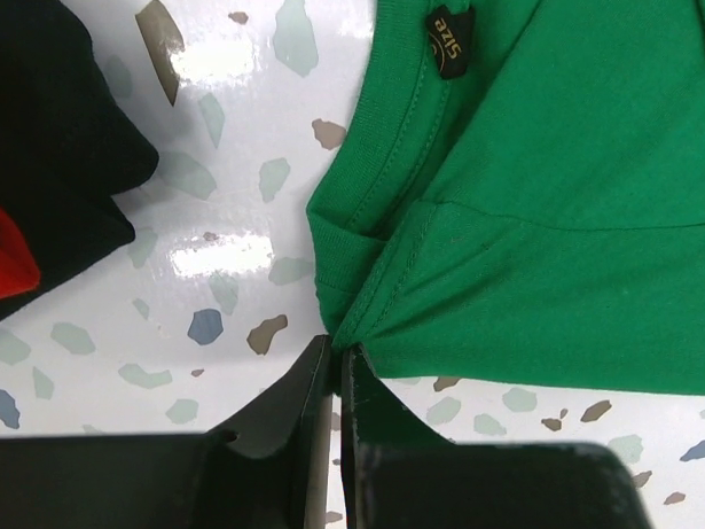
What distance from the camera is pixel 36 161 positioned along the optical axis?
10.0 cm

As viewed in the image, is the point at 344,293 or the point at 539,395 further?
the point at 539,395

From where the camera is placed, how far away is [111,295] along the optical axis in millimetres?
158

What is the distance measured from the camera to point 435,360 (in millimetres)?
170

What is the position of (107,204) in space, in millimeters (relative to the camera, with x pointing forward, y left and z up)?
(123, 67, 16)

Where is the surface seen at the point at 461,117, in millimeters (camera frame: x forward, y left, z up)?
(142, -35, 47)

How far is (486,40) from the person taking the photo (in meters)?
0.13

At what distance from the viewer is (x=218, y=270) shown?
15.6cm

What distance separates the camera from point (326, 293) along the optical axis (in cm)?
15.6

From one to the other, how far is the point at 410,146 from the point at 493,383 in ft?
0.33

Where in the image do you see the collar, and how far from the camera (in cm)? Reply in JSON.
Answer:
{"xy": [385, 165], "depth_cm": 14.4}

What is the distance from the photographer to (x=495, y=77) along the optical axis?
13.8cm

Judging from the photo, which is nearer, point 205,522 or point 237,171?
point 205,522

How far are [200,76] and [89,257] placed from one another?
0.199 ft

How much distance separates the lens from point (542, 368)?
0.572 ft

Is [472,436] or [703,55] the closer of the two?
[703,55]

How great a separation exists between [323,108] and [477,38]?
0.05 metres

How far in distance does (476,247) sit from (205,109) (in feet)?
0.32
